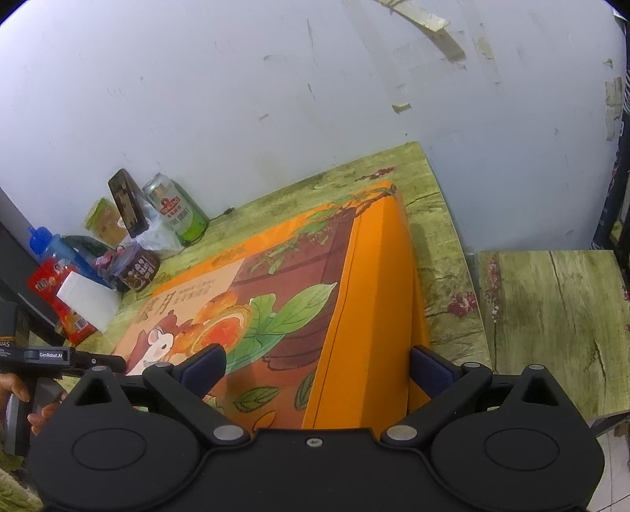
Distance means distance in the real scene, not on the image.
Going straight from the point at (366, 84) to the point at (113, 234) covers 74.1 cm.
The point at (468, 251) lies at a distance from the point at (75, 345) of about 111.4 cm.
Depth comparison of the point at (75, 345) and the point at (366, 84): the farther is the point at (75, 345).
Between the point at (87, 314) and the point at (113, 234), the one that comes first in depth is the point at (87, 314).
Checking the point at (468, 251) against the point at (456, 330), the one with less depth is the point at (456, 330).
The point at (74, 218) and the point at (456, 330) sit about 98.7 cm from each other.
